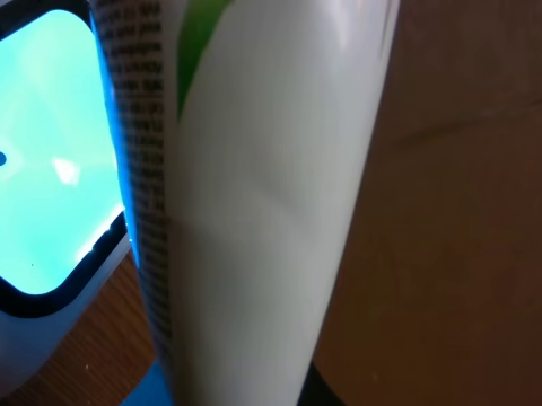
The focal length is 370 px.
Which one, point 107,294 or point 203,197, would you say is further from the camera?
point 107,294

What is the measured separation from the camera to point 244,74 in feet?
0.16

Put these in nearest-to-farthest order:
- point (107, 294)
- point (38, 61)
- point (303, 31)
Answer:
point (303, 31) → point (38, 61) → point (107, 294)

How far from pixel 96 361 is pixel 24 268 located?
109 mm

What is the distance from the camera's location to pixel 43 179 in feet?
0.34

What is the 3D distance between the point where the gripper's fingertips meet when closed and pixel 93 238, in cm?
5.7

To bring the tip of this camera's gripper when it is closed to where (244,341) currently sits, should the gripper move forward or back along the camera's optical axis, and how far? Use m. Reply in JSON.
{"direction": "back", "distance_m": 0.036}

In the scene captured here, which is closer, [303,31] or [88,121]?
[303,31]

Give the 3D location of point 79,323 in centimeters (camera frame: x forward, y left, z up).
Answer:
(17.7, 9.7, -6.1)

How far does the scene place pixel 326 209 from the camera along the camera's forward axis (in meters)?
0.06

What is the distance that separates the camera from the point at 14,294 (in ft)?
0.30

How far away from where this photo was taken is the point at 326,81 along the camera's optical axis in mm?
52

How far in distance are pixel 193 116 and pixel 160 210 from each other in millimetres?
15

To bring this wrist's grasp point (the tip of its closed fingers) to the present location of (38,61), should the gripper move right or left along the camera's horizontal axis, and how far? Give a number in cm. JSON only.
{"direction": "left", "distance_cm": 5.7}

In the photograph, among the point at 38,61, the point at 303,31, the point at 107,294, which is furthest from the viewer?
the point at 107,294

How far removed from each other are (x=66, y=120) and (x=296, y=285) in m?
0.09

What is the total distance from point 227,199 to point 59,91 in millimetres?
84

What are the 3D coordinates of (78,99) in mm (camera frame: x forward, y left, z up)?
(110, 61, 33)

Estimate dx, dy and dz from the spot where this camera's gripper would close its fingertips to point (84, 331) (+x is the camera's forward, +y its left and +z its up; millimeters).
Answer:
(84, 86, -32)

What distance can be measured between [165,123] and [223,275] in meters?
0.02

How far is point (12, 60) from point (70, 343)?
13.6 cm

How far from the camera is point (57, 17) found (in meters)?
0.10

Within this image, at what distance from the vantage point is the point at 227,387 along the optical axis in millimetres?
59

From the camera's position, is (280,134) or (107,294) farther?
(107,294)

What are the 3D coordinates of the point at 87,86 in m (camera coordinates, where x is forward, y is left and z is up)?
(0.112, 0.059, 0.038)

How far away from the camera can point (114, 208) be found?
4.72 inches

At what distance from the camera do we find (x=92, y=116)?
0.373ft
